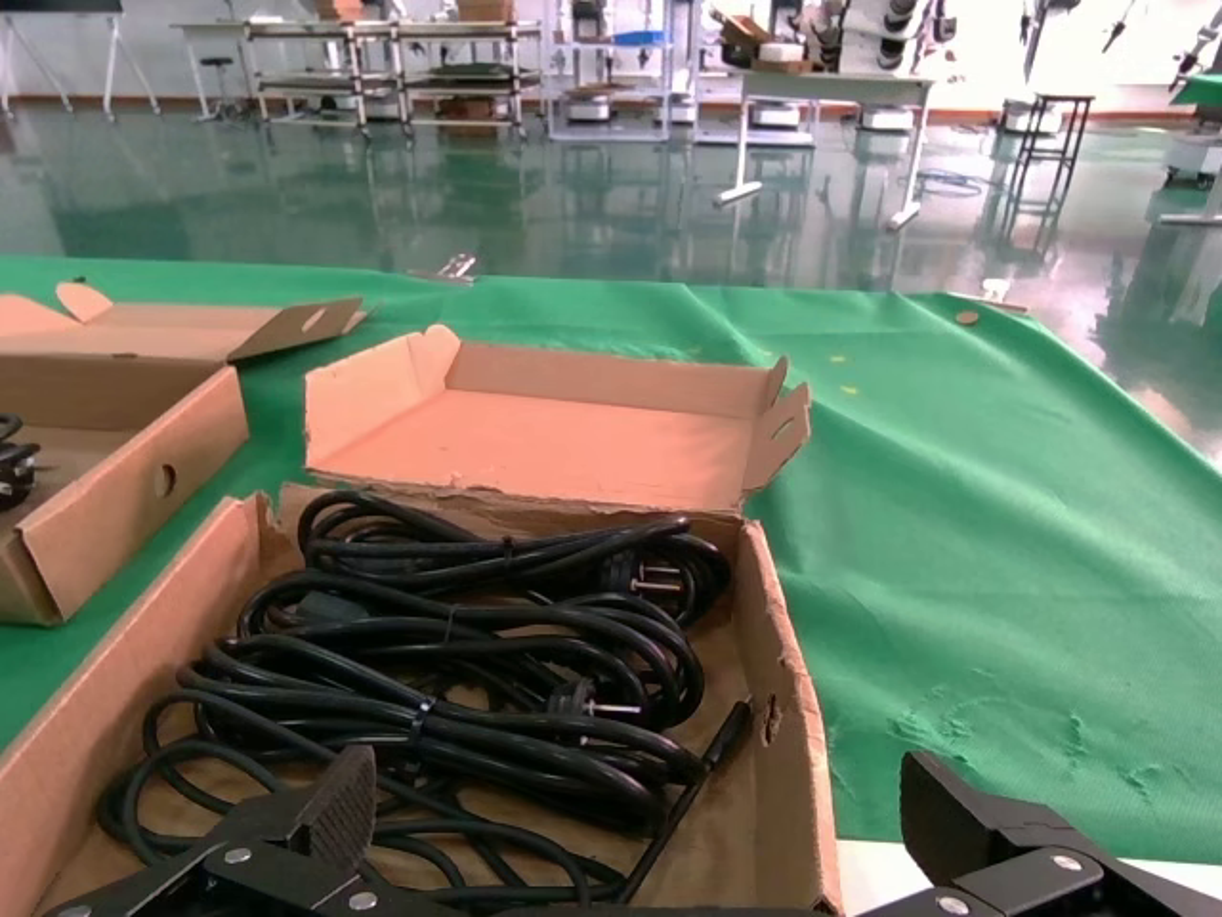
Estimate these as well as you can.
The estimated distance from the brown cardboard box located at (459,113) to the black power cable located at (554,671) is 527.6 centimeters.
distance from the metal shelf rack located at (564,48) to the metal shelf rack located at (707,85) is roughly 91.9 centimeters
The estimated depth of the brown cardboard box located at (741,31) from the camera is 318.8 centimeters.
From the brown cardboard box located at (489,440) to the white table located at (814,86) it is 302.0 centimeters.
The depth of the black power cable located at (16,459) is 41.1 centimeters.
